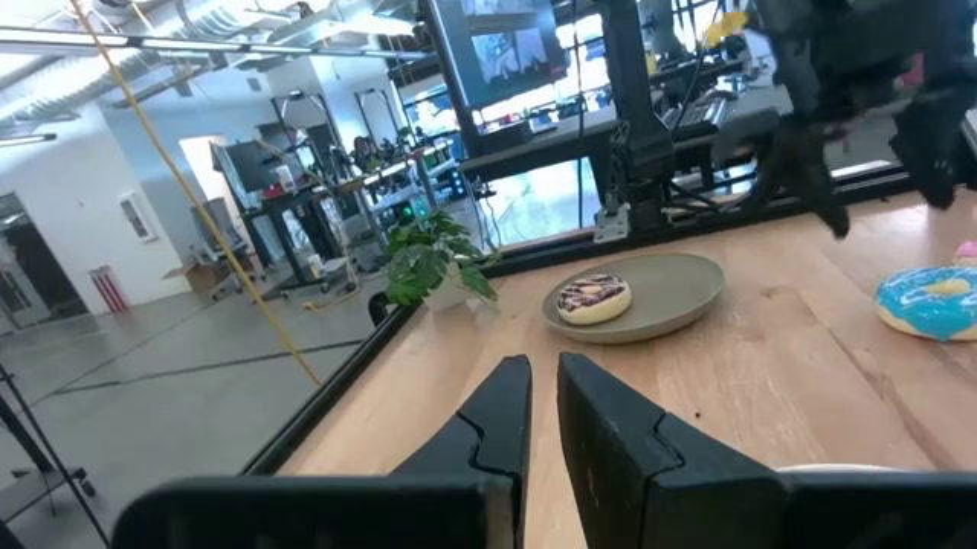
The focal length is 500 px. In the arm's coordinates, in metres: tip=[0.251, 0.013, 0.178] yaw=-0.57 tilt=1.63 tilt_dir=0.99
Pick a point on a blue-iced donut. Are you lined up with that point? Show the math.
Blue-iced donut: pixel (927, 296)
Going straight down, the gripper lands: below the picture
Gap right in the picture ≈ 0.282 m
Gap up in the picture ≈ 0.247 m
Picture right, in the arm's axes = (cos(yaw), sin(yaw)) = (cos(-0.57), sin(-0.57)) = (0.842, -0.540)
Picture up, in the arm's axes = (-sin(yaw), cos(yaw)) = (0.540, 0.842)
Move = gap right * picture right + gap up * picture up = 0.282 * (0.842, -0.540) + 0.247 * (0.540, 0.842) = (0.371, 0.056) m
New position = tip + move = (0.251, 0.013) + (0.371, 0.056) = (0.622, 0.069) m
Distance to move = sqrt(0.371^2 + 0.056^2) = 0.375 m
Lined up (within 0.02 m)? 0.375 >= 0.02, so no
